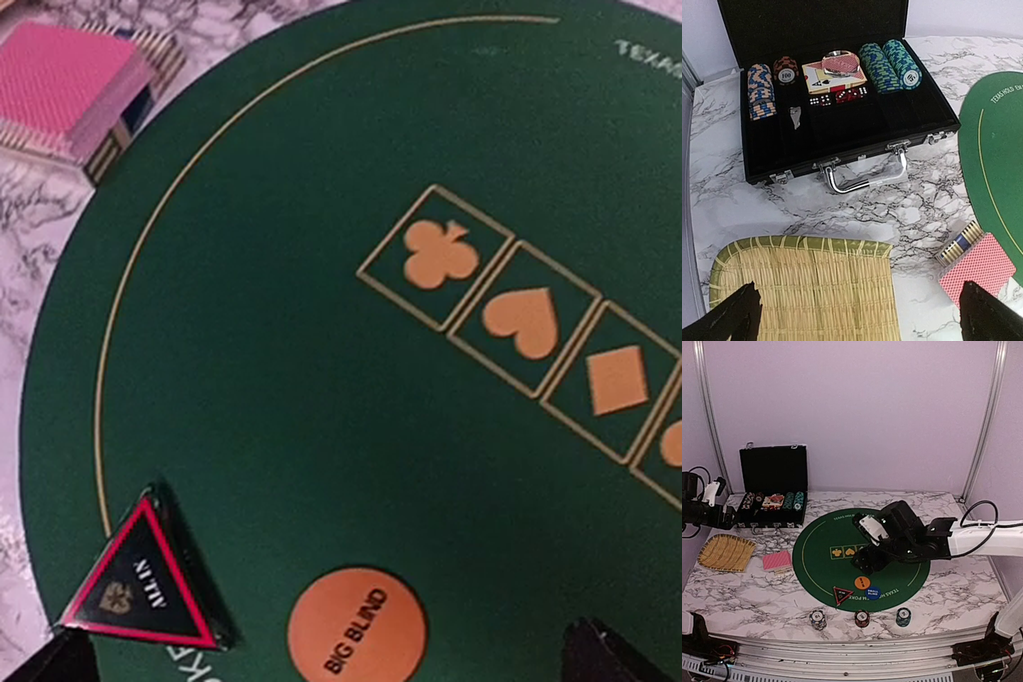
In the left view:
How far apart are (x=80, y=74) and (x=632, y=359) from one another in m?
0.279

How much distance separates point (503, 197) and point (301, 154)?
93 mm

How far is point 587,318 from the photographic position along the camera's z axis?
0.798 ft

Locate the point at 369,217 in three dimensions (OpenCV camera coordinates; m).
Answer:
(0.012, -0.053, 0.263)

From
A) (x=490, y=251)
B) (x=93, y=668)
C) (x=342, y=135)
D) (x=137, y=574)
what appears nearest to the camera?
(x=93, y=668)

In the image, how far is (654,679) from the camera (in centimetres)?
7.0

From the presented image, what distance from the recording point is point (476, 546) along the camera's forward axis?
0.215m

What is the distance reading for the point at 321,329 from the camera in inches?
9.68

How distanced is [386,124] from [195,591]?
8.58 inches

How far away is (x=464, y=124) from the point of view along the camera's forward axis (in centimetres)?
27.9

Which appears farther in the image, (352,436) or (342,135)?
(342,135)

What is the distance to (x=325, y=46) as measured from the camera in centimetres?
30.1

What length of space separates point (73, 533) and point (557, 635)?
0.189 meters

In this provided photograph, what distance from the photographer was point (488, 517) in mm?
218

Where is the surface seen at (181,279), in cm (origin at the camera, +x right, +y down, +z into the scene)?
(-6.8, -2.6, 25.6)

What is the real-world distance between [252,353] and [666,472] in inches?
6.80

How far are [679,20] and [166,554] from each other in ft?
1.314

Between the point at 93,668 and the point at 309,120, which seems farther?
the point at 309,120

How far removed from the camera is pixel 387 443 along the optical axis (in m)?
0.229

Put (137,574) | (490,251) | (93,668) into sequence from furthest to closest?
(490,251) → (137,574) → (93,668)

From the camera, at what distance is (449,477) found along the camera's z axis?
0.224 m

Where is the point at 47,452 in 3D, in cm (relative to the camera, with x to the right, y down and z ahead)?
(-12.0, 4.5, 23.2)

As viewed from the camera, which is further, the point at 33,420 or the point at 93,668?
the point at 33,420
